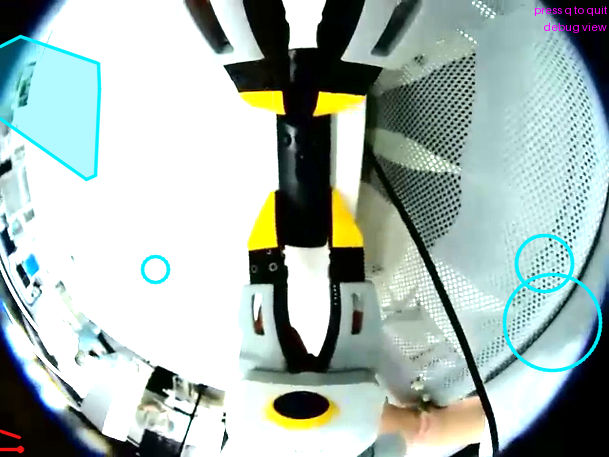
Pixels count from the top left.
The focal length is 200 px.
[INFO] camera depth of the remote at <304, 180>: 13.8 cm
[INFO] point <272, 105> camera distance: 9.1 cm
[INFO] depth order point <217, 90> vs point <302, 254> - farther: point <302, 254>
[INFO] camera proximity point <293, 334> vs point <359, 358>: point <359, 358>
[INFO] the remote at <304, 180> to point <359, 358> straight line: 12.1 cm
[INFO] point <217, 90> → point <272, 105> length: 7.7 cm
